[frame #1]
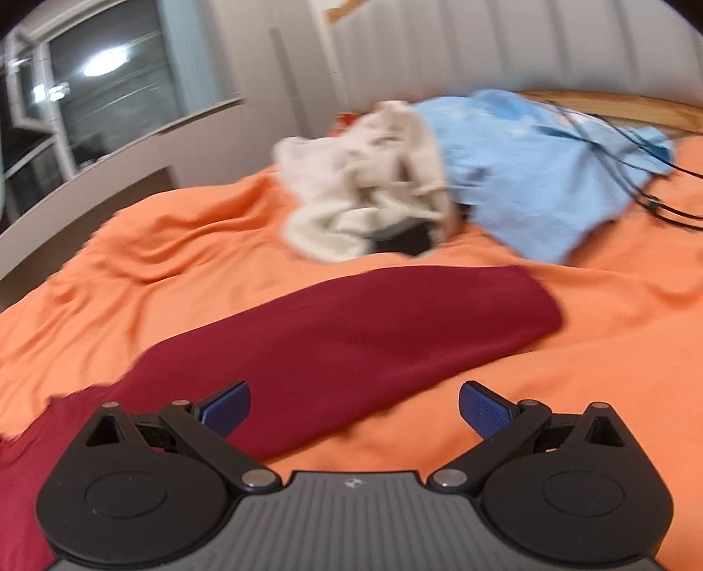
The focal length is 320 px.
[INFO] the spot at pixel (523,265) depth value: 9.3 inches
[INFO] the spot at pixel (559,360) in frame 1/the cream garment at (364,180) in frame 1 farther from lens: the cream garment at (364,180) in frame 1
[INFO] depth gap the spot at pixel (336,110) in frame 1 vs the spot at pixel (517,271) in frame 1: 53.7 inches
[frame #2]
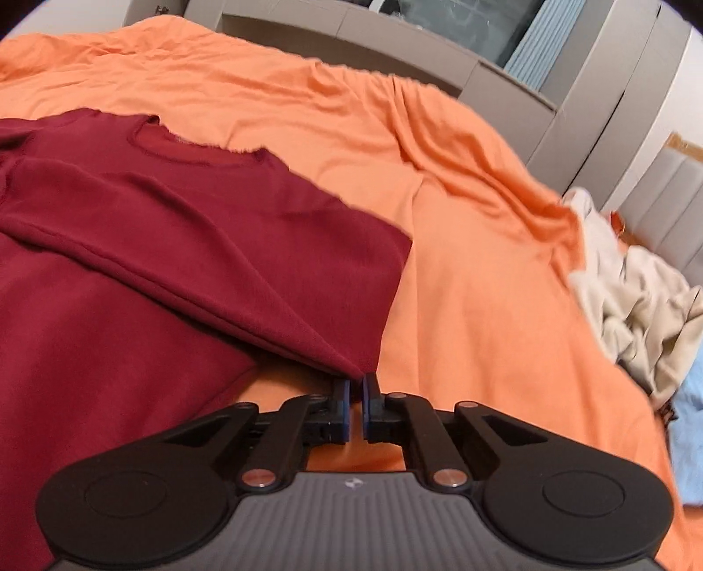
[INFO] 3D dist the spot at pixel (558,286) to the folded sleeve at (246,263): 13.9 inches
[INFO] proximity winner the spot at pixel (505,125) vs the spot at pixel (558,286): the spot at pixel (558,286)
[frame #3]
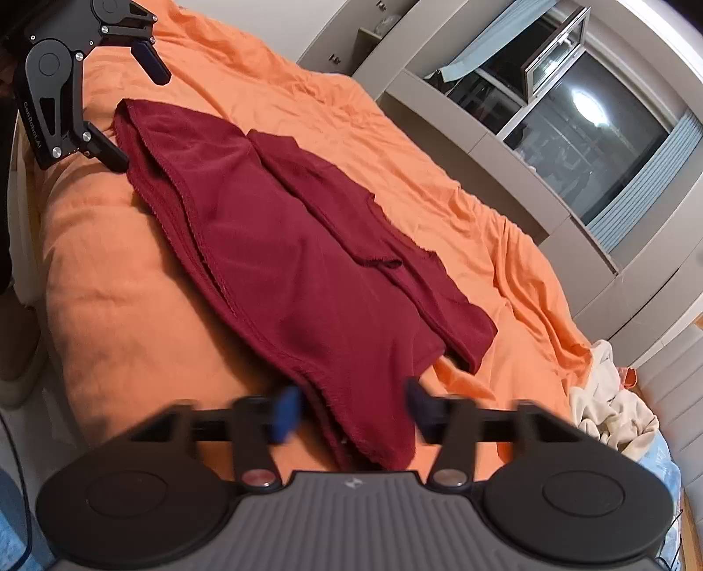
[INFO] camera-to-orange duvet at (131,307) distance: 4.7 inches
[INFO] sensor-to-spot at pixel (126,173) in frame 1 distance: 46.6 inches
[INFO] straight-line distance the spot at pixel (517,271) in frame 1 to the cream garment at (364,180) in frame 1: 9.9 inches
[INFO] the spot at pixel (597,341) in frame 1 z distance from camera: 6.5 inches
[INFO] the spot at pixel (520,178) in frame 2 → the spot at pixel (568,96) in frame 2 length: 47.6 inches
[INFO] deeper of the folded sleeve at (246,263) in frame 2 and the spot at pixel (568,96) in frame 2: the spot at pixel (568,96) in frame 2
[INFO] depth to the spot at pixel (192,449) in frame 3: 2.6 inches
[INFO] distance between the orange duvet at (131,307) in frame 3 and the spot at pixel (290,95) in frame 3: 41.4 inches
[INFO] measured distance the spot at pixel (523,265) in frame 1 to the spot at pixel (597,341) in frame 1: 3.6 inches
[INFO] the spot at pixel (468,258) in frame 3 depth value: 31.3 inches
